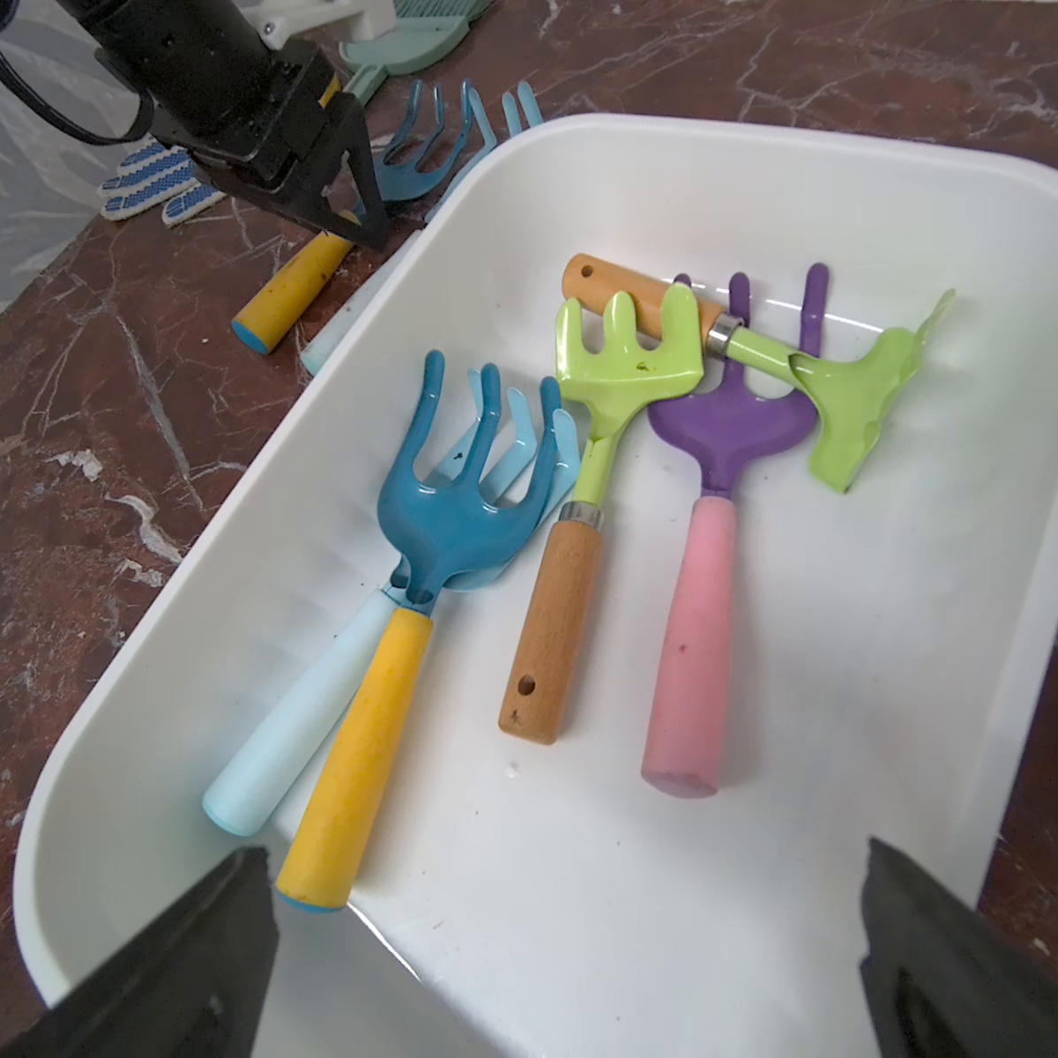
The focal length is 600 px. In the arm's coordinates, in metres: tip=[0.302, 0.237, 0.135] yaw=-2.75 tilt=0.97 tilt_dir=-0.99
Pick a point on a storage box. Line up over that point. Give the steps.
Storage box: pixel (787, 642)
Where the gripper would land: (659, 869)
Error right in the picture ≈ 0.052 m
Error up in the picture ≈ 0.069 m
Picture right, in the arm's axes = (cos(yaw), sin(yaw)) = (cos(-2.75), sin(-2.75)) = (-0.924, -0.382)
Picture up, in the arm's axes = (-sin(yaw), cos(yaw)) = (0.382, -0.924)
Move = error right × picture right + error up × picture up = 0.052 × (-0.924, -0.382) + 0.069 × (0.382, -0.924) = (-0.022, -0.084) m
Goal = tip + move = (0.302, 0.237) + (-0.022, -0.084) = (0.280, 0.153) m
Length of the move = √((-0.022)² + (-0.084)²) = 0.087 m
Lined up already (within 0.02 m)? 0.087 ≥ 0.02, so no
